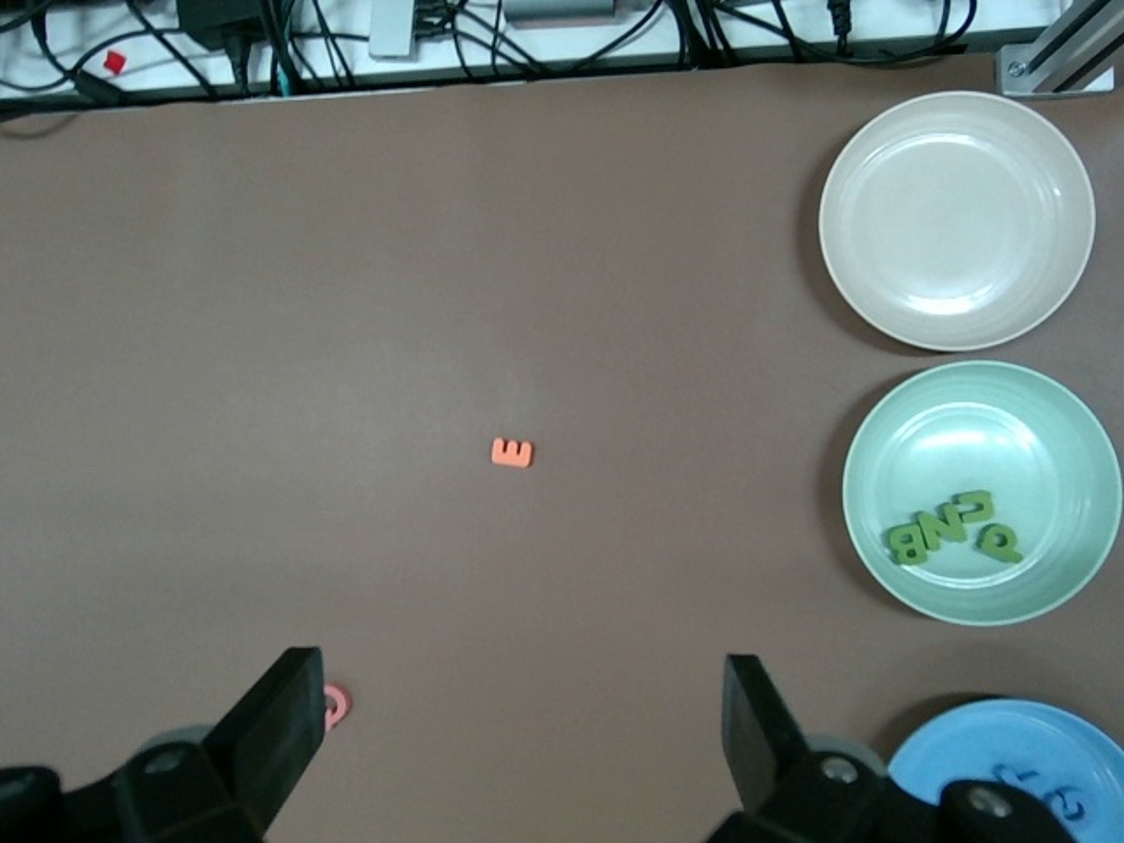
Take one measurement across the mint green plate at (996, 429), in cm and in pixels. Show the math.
Real span ≈ 19.7 cm
Edges: (982, 362), (982, 624)
Apparent span = 624 − 362 = 262 px
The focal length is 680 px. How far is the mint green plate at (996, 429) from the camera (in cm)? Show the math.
Distance from the camera = focal length × real span ÷ apparent span = 680 × 19.7 ÷ 262 = 51.1 cm
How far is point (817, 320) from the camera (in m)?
0.544
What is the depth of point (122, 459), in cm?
60.8
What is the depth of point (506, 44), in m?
0.582
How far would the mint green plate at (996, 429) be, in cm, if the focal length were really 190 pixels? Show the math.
Distance from the camera = focal length × real span ÷ apparent span = 190 × 19.7 ÷ 262 = 14.3 cm
